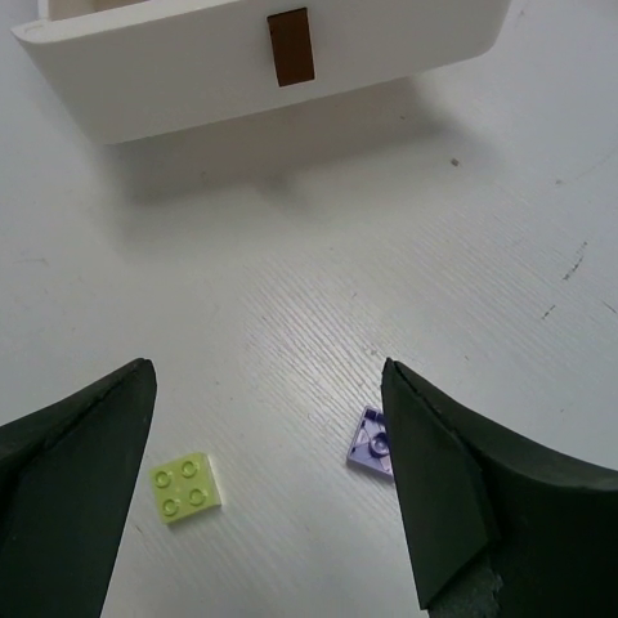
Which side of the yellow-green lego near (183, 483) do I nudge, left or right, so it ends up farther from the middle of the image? right
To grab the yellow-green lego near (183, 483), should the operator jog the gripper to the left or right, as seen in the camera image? left
